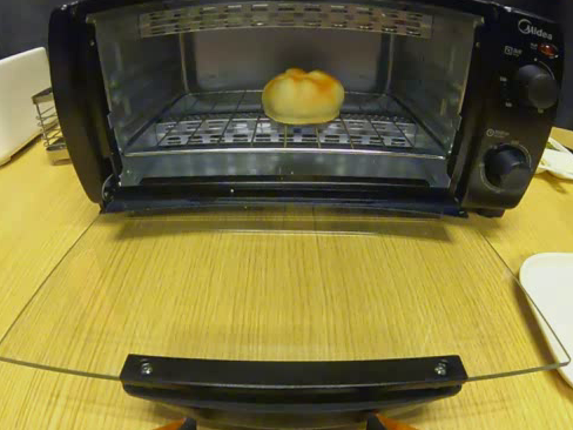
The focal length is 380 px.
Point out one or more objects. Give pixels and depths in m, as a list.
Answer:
- electric oven (304, 100): 0.285 m

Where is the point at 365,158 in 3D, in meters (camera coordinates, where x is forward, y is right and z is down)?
(0.271, 0.058, -0.049)

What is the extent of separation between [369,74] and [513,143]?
220mm

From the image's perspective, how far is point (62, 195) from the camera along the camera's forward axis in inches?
12.48

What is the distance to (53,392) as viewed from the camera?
5.80 inches

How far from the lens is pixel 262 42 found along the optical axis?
1.231ft

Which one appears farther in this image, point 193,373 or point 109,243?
point 109,243

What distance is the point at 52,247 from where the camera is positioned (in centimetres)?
25.0

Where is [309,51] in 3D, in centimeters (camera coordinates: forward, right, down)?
(38.1, 2.5, -20.9)

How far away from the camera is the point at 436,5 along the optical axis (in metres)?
0.175

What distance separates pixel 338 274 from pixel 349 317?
38mm

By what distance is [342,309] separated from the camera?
0.202 meters

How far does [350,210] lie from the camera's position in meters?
0.287

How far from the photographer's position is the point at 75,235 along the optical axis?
263mm

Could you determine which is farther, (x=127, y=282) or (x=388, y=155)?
(x=388, y=155)

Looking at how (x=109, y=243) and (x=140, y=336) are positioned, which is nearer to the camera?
(x=140, y=336)

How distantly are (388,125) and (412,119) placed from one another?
0.076 feet

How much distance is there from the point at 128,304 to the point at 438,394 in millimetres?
177
